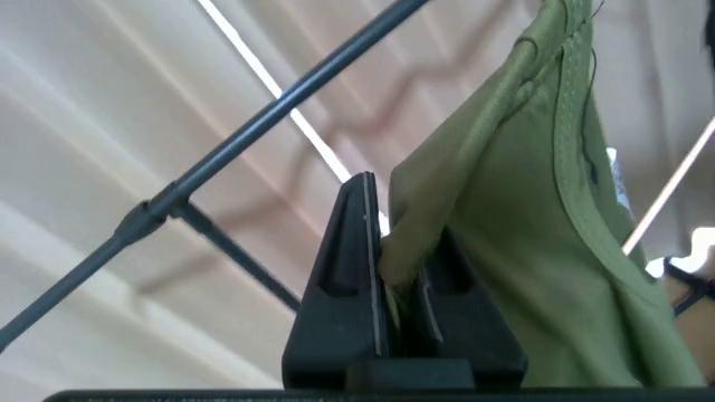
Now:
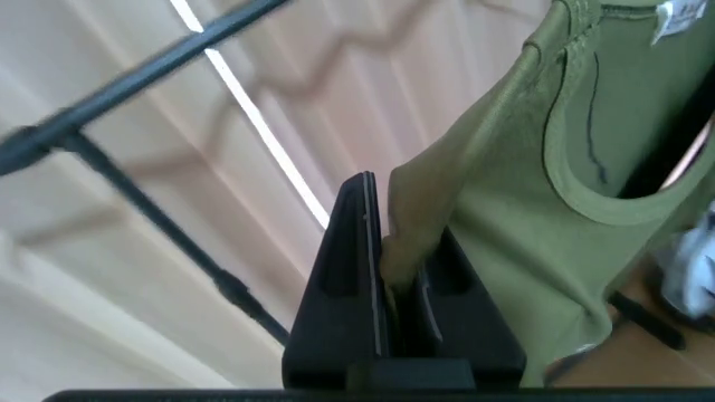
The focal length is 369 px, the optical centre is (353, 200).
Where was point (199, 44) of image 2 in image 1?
[281, 107]
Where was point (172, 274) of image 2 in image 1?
[263, 310]
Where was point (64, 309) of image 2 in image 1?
[175, 346]
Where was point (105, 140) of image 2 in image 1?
[204, 201]
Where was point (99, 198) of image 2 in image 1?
[199, 246]
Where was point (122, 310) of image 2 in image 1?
[222, 346]
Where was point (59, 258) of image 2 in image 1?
[170, 302]
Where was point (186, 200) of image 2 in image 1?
[272, 242]
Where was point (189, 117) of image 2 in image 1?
[271, 167]
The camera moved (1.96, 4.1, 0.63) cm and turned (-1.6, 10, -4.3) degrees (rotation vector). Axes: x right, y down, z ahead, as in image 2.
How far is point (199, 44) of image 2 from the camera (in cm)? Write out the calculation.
In image 1: (281, 107)
Lens distortion: small
Without the rotation = (281, 107) rotated by (1.6, -10, 4.3) degrees = (218, 83)
Parallax in y = 83 - 44 = 39 px
Pixels from centre = 83 - 200 = -117 px
Depth = (focal length * move down - pixels from centre * move ahead) / parallax = (369 * 4.1 - (-117) * 0.63) / 39 = (1512.9 - (-73.71)) / 39 = 1586.61 / 39 = 40.7 cm
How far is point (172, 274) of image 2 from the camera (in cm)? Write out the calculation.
In image 1: (263, 310)
Lens distortion: small
Without the rotation = (263, 310) rotated by (1.6, -10, 4.3) degrees = (184, 295)
Parallax in y = 295 - 274 = 21 px
Pixels from centre = 295 - 200 = 95 px
Depth = (focal length * move down - pixels from centre * move ahead) / parallax = (369 * 4.1 - 95 * 0.63) / 21 = (1512.9 - 59.85) / 21 = 1453.05 / 21 = 69.2 cm
